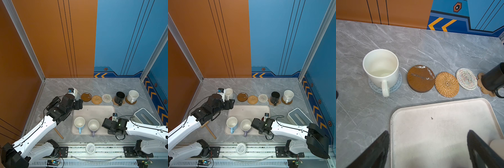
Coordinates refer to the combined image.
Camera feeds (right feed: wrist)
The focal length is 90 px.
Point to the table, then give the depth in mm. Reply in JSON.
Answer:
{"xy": [341, 50], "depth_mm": 367}

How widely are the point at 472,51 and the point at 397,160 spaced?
1.845ft

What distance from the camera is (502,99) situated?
1.308ft

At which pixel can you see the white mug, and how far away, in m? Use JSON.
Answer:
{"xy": [381, 68], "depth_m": 0.313}

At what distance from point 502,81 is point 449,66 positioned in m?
0.216

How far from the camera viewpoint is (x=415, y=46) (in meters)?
0.441

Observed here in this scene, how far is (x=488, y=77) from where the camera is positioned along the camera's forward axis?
0.374 m

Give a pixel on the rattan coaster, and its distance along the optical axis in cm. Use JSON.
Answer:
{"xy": [446, 84], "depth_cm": 37.5}

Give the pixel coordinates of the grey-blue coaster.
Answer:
[398,83]

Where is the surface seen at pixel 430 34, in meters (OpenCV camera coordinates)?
(0.058, -0.248, 0.497)

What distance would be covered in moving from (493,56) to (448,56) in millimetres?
304

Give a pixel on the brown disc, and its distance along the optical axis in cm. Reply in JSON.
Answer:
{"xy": [420, 79], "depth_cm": 35.9}

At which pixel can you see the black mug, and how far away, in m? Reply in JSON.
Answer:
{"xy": [499, 78], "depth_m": 0.332}

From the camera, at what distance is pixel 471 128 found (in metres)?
0.320

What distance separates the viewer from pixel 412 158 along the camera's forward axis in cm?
26.3

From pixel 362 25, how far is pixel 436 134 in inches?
20.31

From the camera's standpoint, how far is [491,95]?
393 mm

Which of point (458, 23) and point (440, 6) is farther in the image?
point (458, 23)

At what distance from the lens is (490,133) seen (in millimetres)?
321

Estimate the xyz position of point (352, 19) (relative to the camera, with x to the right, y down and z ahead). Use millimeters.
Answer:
(-306, -277, 458)

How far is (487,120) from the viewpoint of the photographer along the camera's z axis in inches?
13.42

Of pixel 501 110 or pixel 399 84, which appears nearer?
pixel 399 84

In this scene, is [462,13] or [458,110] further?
[462,13]
